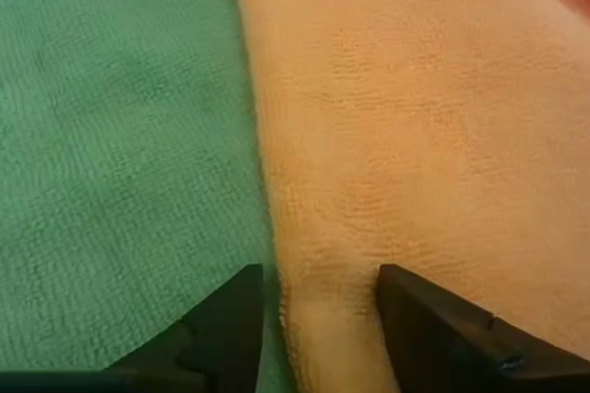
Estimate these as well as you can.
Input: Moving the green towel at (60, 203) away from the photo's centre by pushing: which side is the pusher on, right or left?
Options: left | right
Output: right
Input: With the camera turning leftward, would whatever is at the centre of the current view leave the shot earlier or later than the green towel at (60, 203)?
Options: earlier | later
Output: earlier
